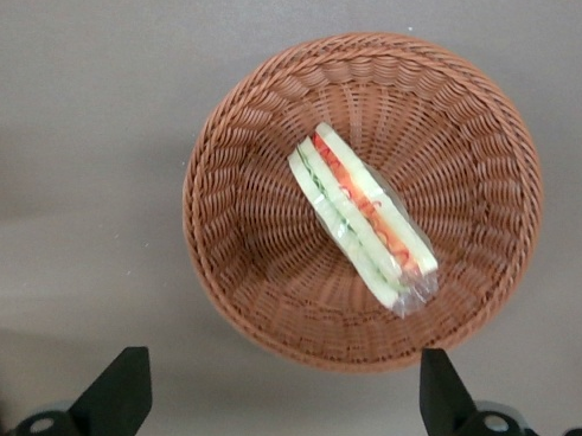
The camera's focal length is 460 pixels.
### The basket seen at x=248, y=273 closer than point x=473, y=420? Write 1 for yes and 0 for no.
0

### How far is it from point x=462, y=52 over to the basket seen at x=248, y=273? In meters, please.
around 0.271 m

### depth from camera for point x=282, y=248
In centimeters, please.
around 42.9 cm

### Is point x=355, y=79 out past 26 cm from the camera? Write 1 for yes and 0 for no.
1

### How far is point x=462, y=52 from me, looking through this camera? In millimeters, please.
around 377 mm

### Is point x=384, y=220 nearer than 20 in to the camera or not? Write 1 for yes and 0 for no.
1

